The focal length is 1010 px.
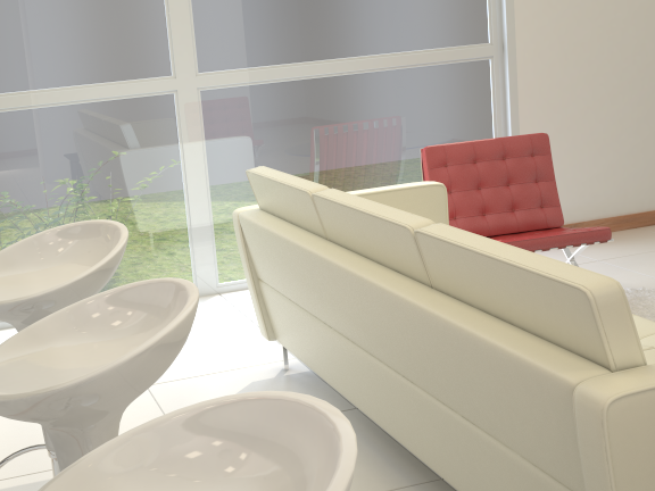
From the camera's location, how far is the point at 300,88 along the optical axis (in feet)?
19.1

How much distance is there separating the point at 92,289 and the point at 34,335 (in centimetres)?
43

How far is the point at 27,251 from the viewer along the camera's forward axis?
2.67 meters

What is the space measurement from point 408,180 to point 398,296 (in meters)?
3.44

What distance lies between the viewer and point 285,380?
433 centimetres

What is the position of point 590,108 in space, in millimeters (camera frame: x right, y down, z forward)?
(1642, -862, 6462)

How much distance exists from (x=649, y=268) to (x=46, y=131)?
3384mm

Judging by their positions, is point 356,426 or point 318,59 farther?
point 318,59

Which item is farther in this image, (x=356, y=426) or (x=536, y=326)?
(x=356, y=426)

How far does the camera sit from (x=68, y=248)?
2680 mm

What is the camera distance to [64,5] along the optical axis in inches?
206

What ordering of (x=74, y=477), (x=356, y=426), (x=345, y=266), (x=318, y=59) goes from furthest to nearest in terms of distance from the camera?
(x=318, y=59), (x=356, y=426), (x=345, y=266), (x=74, y=477)

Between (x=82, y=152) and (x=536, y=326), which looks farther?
(x=82, y=152)

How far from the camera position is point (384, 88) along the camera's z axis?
236 inches

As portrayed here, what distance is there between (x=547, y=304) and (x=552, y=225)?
3225mm

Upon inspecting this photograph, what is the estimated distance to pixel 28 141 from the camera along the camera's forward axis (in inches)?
208

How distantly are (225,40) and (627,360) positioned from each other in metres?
3.95

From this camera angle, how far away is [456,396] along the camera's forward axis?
8.65 ft

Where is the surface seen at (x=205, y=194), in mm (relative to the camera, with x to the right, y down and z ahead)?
(-697, -288, 5696)

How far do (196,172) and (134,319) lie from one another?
3.73 metres

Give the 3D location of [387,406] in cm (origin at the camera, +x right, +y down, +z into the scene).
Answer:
(18, 51, 321)

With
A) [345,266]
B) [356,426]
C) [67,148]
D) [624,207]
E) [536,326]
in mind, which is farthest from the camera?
[624,207]

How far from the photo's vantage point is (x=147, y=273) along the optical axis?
5.66m
